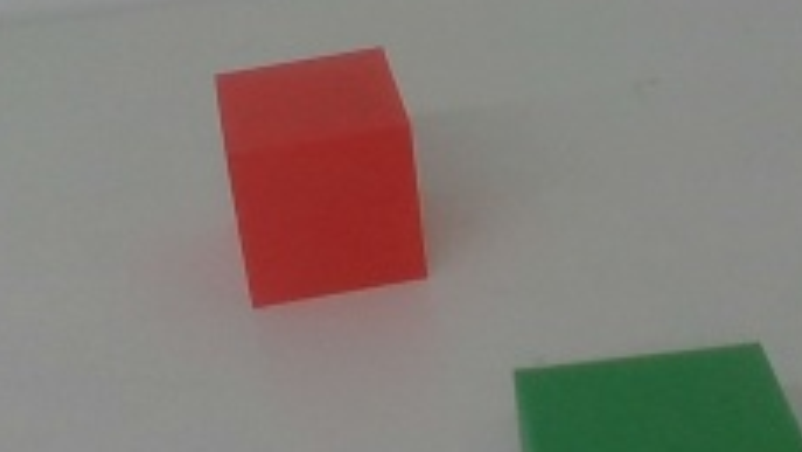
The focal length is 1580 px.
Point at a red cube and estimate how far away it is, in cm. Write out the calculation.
Location: (316, 131)
Edges: (305, 60), (343, 288)
Apparent span = sqrt((343 - 305)**2 + (288 - 60)**2) = 231 px
True span ~ 6.8 cm
Distance = focal length * true span / apparent span = 1580 * 6.8 / 231 = 46.5 cm
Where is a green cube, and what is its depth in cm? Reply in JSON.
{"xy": [660, 436], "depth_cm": 30.9}
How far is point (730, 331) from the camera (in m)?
0.411
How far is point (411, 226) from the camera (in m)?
0.447
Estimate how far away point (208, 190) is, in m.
0.521
